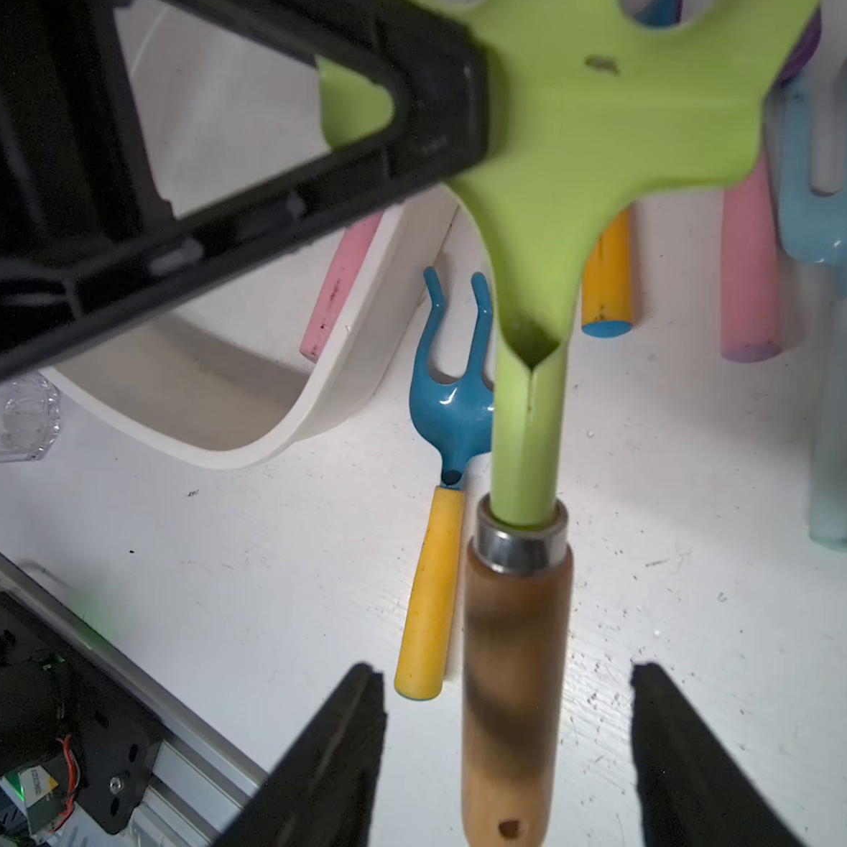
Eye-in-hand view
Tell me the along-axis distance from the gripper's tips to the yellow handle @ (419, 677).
10.1 centimeters
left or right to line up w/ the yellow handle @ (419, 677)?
left
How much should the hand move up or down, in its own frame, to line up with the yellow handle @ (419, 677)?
13.4 centimeters down
